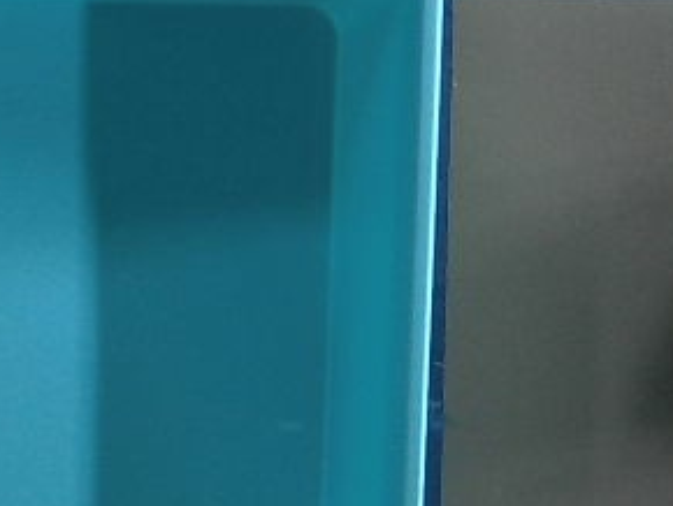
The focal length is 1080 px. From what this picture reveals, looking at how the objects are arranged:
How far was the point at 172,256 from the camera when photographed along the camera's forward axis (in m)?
0.336

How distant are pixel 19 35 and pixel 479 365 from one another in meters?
0.178

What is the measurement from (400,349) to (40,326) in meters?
0.131

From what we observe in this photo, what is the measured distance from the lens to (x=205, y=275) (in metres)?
0.338

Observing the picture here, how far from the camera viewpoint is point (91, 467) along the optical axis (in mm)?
341

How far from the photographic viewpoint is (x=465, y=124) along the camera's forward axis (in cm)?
34.4

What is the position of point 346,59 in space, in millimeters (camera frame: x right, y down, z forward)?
(3, -59, 331)

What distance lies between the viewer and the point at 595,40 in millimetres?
346

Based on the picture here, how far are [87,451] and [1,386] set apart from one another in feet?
0.113

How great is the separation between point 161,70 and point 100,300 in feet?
0.245

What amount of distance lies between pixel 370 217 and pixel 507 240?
0.222 ft

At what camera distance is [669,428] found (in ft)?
1.193

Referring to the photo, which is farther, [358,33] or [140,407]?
[140,407]

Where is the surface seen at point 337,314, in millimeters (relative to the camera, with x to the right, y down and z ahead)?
(0, 19, 341)

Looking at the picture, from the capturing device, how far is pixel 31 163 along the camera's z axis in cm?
32.8

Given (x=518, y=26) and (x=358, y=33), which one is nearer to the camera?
(x=358, y=33)

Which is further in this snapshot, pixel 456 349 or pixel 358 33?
pixel 456 349

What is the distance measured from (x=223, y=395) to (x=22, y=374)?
6.4 centimetres

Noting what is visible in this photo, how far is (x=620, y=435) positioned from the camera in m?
0.362

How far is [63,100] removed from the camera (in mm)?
327

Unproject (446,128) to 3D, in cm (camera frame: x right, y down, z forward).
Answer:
(3.4, -3.9, 34.4)
